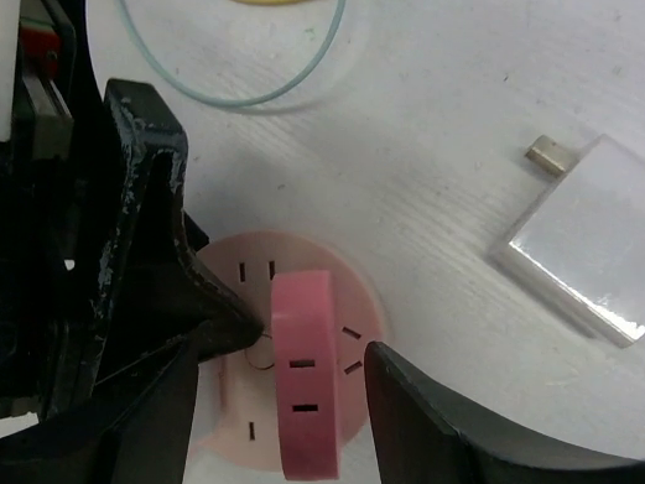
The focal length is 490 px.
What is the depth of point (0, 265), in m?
0.103
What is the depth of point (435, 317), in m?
0.211
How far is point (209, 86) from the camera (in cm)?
23.0
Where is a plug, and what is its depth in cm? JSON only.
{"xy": [311, 417], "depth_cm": 14.1}
